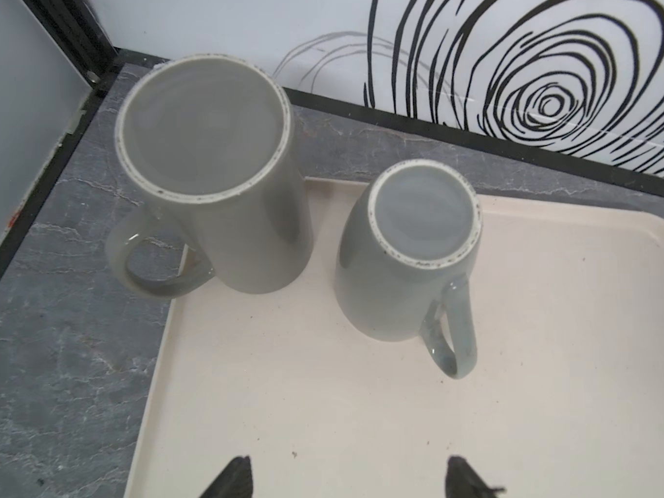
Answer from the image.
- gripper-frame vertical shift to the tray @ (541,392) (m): down: 0.08
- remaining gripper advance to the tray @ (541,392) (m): 0.11
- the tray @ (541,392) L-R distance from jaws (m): right: 0.14
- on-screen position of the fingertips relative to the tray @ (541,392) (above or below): below
